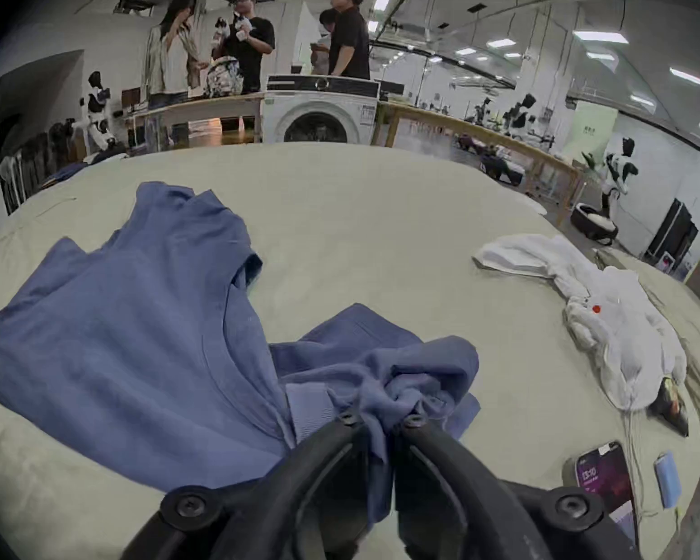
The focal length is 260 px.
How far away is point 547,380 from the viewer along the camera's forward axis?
19.0 cm

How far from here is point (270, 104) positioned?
1110 mm

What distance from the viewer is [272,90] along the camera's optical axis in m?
1.064

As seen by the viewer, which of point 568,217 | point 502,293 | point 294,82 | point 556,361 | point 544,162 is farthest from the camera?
point 568,217

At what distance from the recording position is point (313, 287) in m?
0.260

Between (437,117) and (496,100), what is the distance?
6.171 metres

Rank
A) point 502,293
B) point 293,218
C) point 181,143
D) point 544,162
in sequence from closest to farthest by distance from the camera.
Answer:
1. point 502,293
2. point 293,218
3. point 544,162
4. point 181,143

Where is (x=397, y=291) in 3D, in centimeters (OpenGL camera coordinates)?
(5.1, -1.2, -27.1)

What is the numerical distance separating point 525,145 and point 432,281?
5.279 feet

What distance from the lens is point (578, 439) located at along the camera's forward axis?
0.136 metres

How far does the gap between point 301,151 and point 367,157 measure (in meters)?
0.198

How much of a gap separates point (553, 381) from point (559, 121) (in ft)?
23.814

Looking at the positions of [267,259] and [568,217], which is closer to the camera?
[267,259]

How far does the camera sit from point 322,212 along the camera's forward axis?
1.287 feet

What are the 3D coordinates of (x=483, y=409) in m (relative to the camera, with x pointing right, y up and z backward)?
(0.106, -0.106, -0.171)

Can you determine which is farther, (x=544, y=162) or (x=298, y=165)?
(x=544, y=162)

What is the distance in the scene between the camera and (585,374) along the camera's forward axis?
191mm

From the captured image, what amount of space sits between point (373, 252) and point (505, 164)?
4047 millimetres

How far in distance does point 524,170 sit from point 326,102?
12.565ft

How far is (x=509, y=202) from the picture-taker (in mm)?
604

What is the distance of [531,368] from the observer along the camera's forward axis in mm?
201

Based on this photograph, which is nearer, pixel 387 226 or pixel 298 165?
pixel 387 226

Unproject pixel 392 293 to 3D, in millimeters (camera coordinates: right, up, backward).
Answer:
(45, -14, -267)
